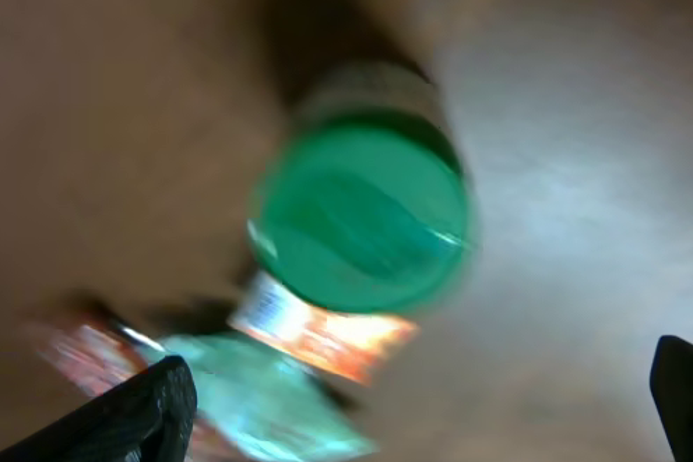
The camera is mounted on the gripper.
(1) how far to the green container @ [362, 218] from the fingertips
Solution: 4.7 cm
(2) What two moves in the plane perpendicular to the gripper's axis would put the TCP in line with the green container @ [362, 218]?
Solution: 1.4 cm to the left and 2.1 cm up
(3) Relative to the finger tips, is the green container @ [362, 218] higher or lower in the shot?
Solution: higher
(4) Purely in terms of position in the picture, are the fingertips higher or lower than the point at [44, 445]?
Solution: higher
